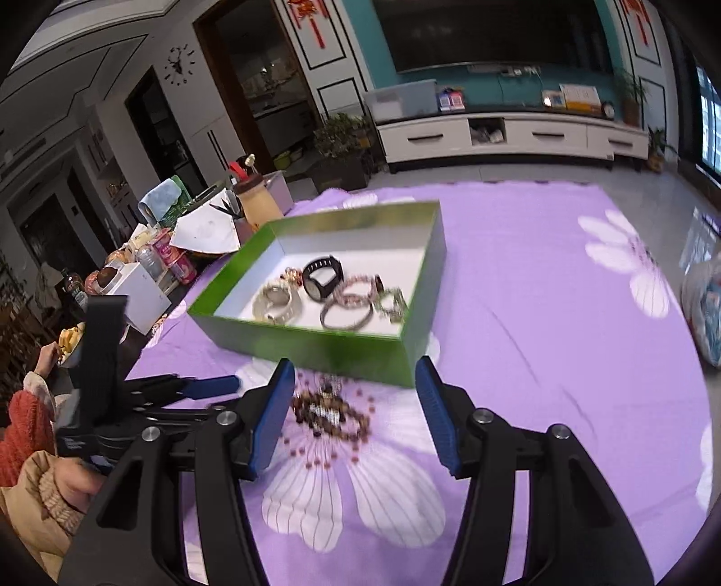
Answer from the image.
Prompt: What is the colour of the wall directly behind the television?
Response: Teal

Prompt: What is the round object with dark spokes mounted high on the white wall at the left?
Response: A wall clock

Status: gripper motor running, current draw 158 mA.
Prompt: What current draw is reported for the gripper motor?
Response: The reported current draw is 158 mA.

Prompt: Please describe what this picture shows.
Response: A gripper is positioned over a table in a living room, with a beaded bracelet between its jaws and an open box of watches and bracelets just beyond it.

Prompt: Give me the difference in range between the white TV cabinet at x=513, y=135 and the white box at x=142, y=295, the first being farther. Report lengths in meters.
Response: 0.889

